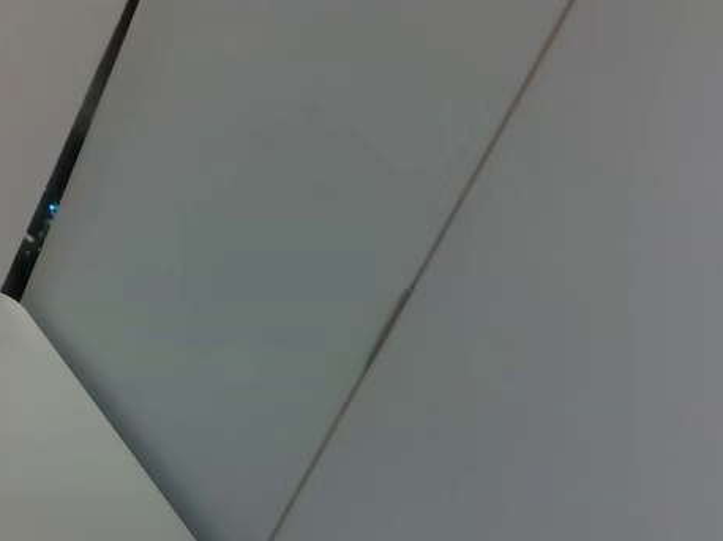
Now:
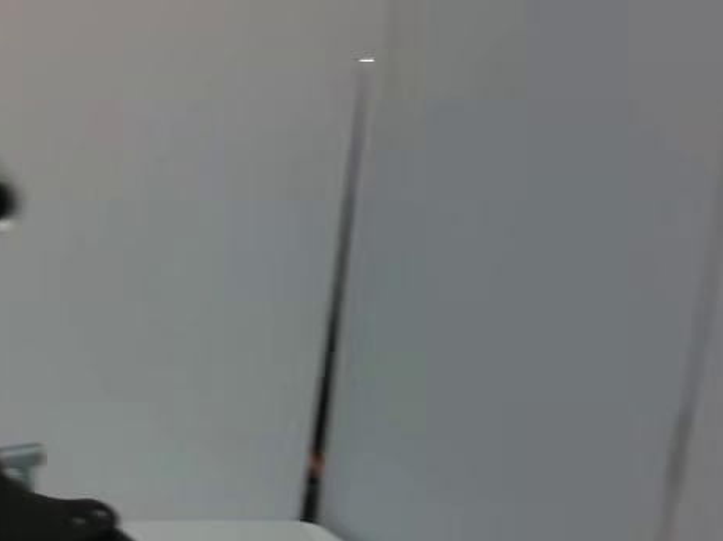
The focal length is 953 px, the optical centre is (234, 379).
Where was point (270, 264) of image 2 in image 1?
out of view
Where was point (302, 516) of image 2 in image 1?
[7, 289]
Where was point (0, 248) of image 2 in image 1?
out of view
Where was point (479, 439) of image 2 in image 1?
[206, 261]
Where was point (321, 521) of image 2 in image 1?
[23, 301]
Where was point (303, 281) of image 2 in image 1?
[77, 21]
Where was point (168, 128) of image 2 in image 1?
out of view
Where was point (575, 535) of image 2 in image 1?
[264, 387]
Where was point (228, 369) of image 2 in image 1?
out of view
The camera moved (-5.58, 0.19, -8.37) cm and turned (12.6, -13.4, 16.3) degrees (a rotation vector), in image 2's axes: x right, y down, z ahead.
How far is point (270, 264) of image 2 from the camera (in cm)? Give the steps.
Match in image 1: out of view, so can't triangulate
Depth by eye ≈ 86.4 cm
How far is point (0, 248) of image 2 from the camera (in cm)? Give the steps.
Match in image 1: out of view, so can't triangulate
Depth by eye ≈ 76.7 cm
